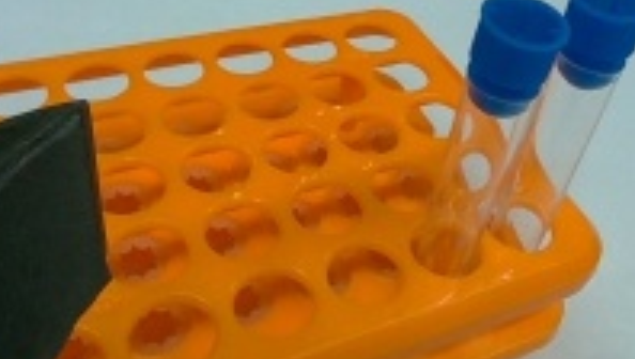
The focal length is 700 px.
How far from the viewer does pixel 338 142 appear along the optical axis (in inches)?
7.85

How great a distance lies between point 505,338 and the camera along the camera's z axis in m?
0.188

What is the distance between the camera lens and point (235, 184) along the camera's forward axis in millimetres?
192

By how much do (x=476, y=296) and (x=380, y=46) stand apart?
0.139 metres

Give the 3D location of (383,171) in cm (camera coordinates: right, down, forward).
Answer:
(1.9, -0.2, 19.4)

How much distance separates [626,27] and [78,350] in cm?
12.9

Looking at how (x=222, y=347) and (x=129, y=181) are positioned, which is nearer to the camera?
(x=222, y=347)

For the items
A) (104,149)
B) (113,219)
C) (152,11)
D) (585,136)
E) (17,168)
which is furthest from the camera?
(152,11)

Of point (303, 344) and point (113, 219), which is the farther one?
point (113, 219)

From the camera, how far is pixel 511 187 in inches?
6.07

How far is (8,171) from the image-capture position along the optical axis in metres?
0.073

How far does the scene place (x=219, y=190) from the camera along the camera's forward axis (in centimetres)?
18.4

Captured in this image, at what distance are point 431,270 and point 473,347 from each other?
2.9 cm

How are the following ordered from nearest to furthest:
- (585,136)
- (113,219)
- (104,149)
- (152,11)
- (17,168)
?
(17,168)
(585,136)
(113,219)
(104,149)
(152,11)

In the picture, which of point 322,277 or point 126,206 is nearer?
point 322,277

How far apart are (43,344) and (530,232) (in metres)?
0.123

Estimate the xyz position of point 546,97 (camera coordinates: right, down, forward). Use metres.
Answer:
(0.050, -0.018, 0.146)

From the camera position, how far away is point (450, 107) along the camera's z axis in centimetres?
21.7

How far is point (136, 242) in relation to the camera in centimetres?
17.3

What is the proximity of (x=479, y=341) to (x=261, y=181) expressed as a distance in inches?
2.79

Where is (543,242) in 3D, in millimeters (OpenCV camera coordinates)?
(58, 16, 177)

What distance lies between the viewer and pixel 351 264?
174 mm

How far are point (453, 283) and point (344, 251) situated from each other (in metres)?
0.027
